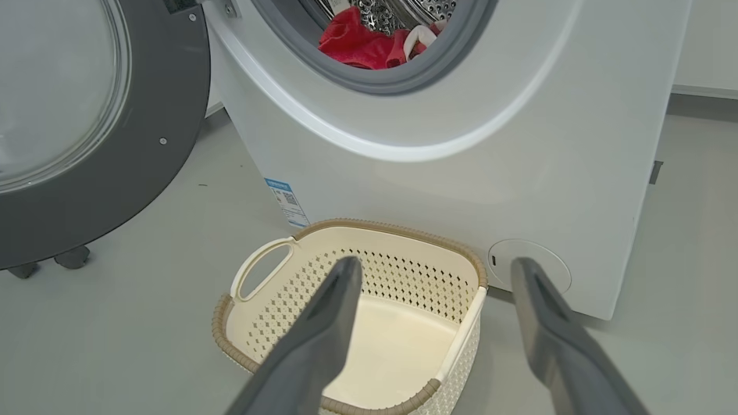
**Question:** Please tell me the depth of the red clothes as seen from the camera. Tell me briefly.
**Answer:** Around 49.2 centimeters.

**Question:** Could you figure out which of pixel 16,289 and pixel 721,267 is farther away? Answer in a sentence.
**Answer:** My answer is pixel 16,289.

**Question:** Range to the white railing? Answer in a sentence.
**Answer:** There isn't a white railing in this view.

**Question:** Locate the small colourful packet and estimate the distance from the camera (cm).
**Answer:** I'd need a view that shows the small colourful packet, and this one doesn't.

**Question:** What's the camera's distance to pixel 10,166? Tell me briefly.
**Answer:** Depth: 40.2 centimeters.

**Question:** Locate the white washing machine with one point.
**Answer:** 468,109

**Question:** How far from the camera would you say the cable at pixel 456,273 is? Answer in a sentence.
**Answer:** I'd need a view that shows the cable, and this one doesn't.

